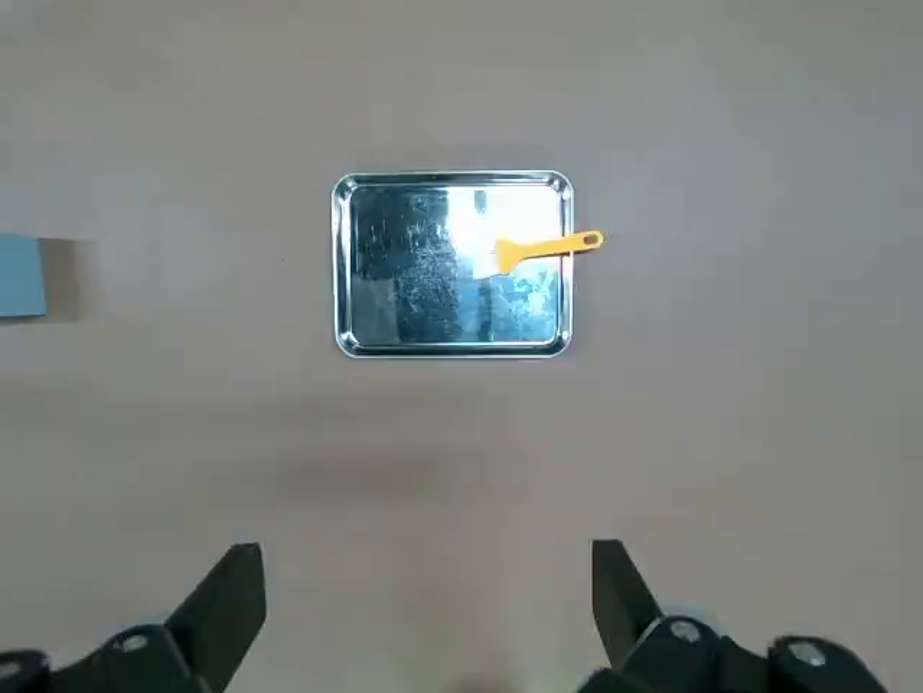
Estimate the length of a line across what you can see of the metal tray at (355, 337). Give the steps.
Real size ≈ 20.5 cm
Edge pixels: (452, 172), (452, 355)
Size in the image = 355 − 172 = 183 px
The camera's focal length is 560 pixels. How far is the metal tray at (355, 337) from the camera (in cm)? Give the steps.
Distance from the camera = focal length × real size / size in the image = 560 × 20.5 / 183 = 62.7 cm
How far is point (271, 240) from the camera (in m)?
0.642
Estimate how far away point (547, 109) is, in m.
0.618
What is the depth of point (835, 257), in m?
0.621
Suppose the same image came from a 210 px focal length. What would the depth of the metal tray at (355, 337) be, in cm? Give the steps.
Distance from the camera = focal length × real size / size in the image = 210 × 20.5 / 183 = 23.5 cm
